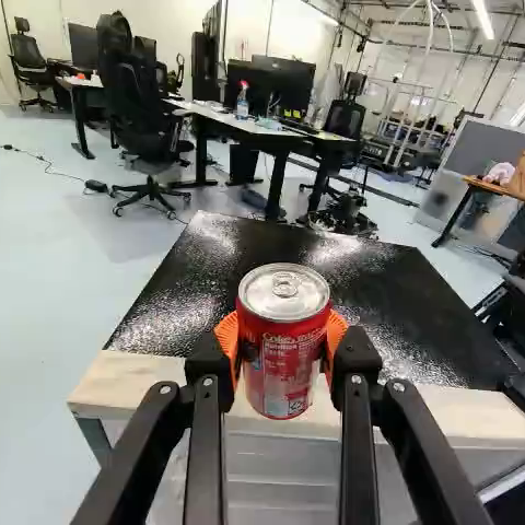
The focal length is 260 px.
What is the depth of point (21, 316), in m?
1.13
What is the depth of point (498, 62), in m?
5.20
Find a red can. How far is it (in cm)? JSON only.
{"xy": [283, 301], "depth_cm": 16.4}
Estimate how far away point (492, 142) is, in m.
2.58
